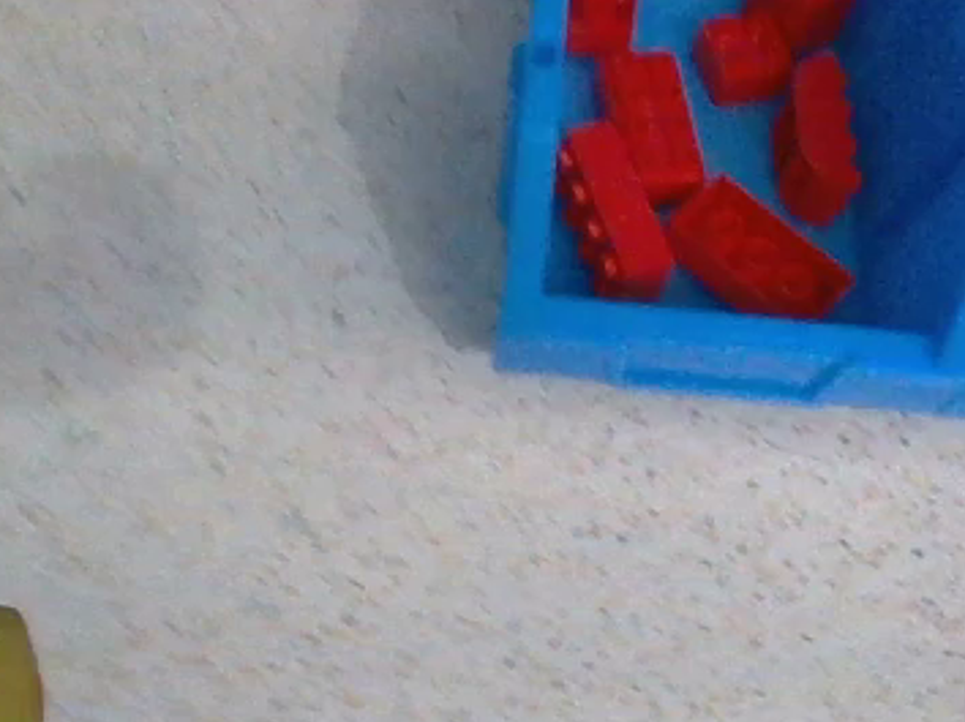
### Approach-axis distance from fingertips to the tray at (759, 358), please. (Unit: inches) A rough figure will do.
9 in

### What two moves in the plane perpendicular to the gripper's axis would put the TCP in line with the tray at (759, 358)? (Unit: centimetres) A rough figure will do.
8 cm right; 10 cm down

